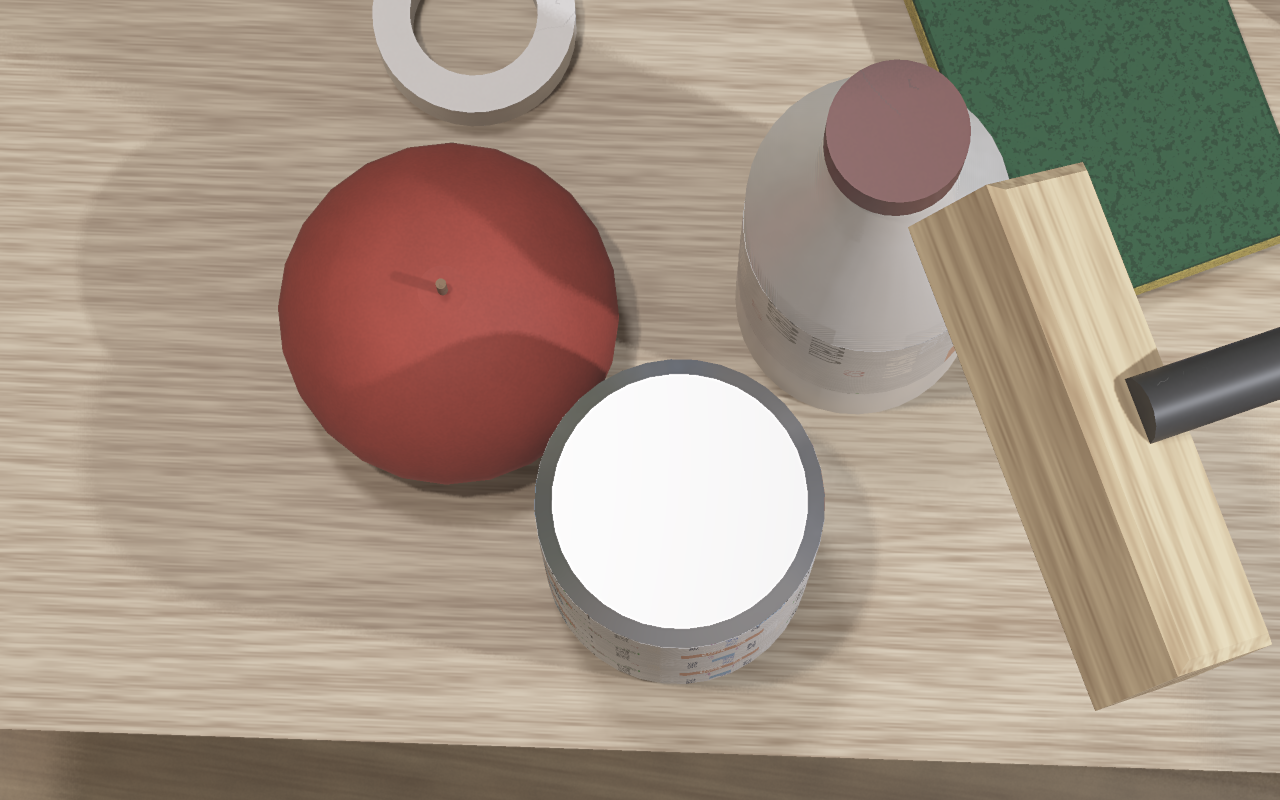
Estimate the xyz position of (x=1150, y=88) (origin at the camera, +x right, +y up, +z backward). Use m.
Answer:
(0.127, 0.077, -1.255)

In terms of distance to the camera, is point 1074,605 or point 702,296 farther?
point 702,296

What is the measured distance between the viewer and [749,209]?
3.719 ft

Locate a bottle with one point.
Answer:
[850, 238]

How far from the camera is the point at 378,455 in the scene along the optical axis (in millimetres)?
1219

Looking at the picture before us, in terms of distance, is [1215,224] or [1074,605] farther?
[1215,224]

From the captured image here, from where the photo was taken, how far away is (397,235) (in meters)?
1.200

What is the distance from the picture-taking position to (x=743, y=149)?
127.8cm

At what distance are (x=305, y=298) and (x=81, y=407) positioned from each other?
89 millimetres

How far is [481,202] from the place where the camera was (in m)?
1.205

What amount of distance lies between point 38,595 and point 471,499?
111mm

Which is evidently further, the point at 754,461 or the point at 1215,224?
the point at 1215,224

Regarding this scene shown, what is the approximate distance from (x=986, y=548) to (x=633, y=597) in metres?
0.152

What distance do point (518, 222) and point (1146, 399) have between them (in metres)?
0.364

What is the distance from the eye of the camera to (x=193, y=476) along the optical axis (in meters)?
1.268

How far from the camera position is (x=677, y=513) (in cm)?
114.3

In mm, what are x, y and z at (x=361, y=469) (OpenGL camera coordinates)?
(-70, -17, -1268)

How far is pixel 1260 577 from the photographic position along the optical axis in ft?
4.146
